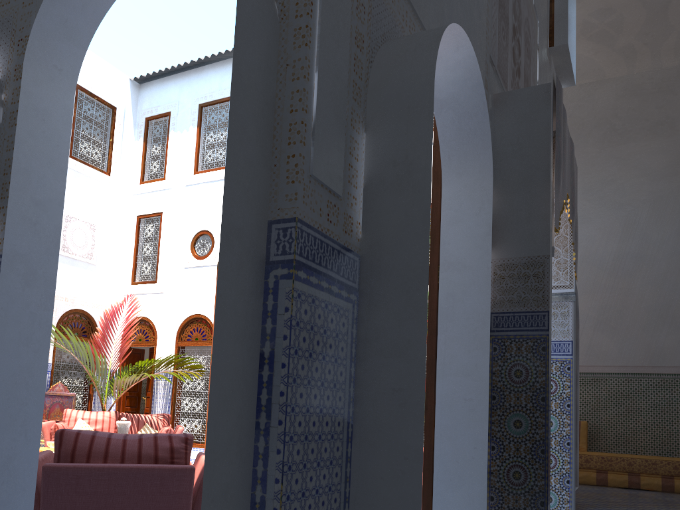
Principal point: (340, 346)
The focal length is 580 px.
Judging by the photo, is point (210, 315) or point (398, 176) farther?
point (210, 315)

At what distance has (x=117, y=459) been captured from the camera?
2.39 m

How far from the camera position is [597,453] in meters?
6.63

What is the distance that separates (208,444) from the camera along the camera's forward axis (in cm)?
104

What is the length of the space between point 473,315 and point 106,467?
5.05 feet

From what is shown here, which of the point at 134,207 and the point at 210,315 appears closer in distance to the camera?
the point at 210,315

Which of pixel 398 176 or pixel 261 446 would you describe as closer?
pixel 261 446

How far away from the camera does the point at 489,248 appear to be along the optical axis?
77.6 inches

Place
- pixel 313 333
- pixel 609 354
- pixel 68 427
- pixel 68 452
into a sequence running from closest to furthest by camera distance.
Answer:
pixel 313 333, pixel 68 452, pixel 68 427, pixel 609 354

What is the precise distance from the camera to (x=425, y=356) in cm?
135

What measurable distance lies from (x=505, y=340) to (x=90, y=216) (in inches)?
254

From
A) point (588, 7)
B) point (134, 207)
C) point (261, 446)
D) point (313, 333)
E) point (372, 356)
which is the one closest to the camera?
point (261, 446)

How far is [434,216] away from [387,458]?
128 centimetres

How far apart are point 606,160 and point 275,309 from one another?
300 inches

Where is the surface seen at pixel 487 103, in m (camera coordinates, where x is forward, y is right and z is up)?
(2.73, 0.69, 1.14)

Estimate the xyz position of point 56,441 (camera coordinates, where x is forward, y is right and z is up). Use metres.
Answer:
(2.39, -1.16, -0.39)

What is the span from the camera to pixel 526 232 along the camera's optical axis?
2.73 meters

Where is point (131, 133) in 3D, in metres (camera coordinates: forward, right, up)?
(8.14, -2.91, 2.99)

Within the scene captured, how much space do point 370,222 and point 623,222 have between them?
695 cm

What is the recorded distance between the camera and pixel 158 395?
24.4 ft

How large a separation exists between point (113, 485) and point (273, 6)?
185 centimetres

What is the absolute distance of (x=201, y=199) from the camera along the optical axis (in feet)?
24.6

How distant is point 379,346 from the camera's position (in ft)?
4.61
